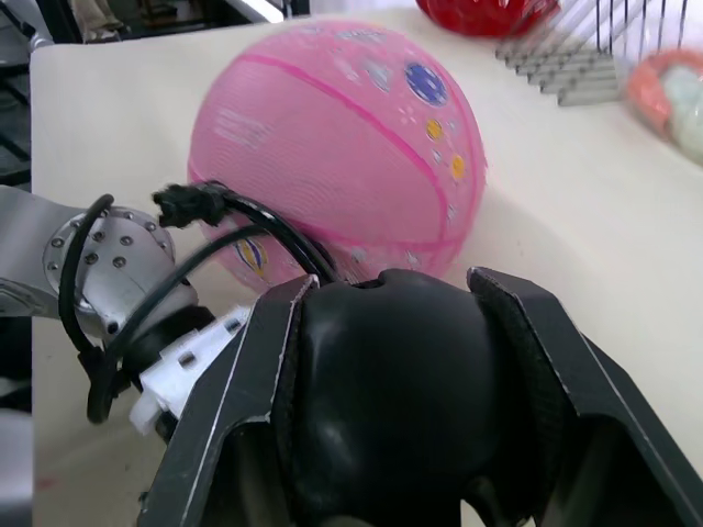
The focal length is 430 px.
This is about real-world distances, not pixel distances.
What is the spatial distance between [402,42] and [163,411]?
0.708ft

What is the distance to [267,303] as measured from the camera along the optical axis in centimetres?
7.6

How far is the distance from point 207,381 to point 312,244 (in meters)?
0.142

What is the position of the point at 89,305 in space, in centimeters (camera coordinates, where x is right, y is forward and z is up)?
(-12.7, 20.7, -2.2)

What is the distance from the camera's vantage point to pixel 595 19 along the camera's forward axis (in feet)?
2.263

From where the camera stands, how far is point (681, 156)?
45.3 centimetres

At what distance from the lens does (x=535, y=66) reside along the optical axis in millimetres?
602

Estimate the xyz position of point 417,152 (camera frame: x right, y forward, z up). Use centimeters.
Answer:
(3.2, 20.9, 5.3)

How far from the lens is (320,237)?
0.692ft

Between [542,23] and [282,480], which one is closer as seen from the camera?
[282,480]

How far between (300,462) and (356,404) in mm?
12

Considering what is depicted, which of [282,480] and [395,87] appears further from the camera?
[395,87]

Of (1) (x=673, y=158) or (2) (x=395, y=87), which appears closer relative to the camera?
(2) (x=395, y=87)

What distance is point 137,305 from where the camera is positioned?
0.607ft

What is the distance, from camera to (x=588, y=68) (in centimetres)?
60.1

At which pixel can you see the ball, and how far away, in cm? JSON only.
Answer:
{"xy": [330, 142], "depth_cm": 20.0}

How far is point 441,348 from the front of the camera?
2.68 inches

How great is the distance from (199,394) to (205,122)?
0.194m
